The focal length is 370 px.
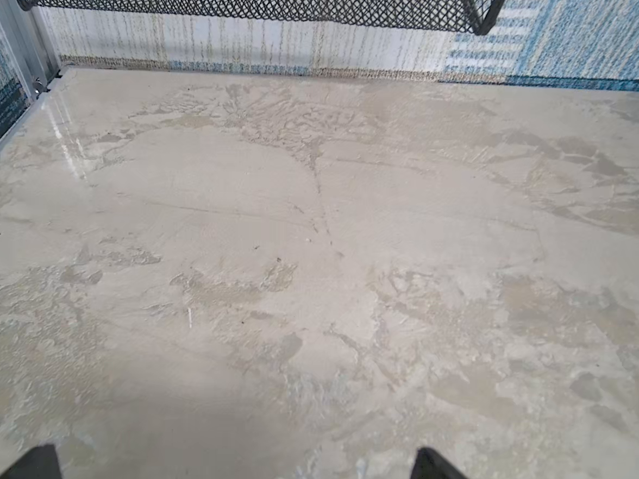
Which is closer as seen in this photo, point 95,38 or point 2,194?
point 2,194

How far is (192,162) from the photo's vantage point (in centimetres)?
27.0

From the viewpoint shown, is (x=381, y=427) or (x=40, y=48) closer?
(x=381, y=427)

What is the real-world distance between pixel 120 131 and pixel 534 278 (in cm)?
31.0

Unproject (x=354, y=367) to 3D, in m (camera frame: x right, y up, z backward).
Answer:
(0.015, -0.060, -0.188)

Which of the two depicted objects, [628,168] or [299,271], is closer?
[299,271]

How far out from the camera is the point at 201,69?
0.365 m

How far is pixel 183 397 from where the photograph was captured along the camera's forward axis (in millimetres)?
160

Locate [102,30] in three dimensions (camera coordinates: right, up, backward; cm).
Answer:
(-22.9, 20.9, -35.5)

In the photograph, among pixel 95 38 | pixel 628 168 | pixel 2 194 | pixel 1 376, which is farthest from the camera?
pixel 95 38

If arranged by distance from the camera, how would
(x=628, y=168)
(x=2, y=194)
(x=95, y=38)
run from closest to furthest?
(x=2, y=194) < (x=628, y=168) < (x=95, y=38)

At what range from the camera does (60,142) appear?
0.868 ft

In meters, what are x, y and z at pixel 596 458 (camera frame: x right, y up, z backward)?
(0.113, -0.087, -0.183)

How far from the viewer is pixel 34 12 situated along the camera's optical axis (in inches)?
13.04

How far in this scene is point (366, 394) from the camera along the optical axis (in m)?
0.180

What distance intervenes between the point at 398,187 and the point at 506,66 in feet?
0.770

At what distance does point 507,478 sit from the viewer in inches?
6.68

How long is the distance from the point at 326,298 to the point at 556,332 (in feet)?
0.388

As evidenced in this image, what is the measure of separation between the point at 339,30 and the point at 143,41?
0.203 metres

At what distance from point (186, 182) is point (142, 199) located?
0.113 feet

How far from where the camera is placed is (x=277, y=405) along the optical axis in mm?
167

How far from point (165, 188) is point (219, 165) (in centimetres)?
4.5

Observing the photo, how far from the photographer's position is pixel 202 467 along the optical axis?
0.144m
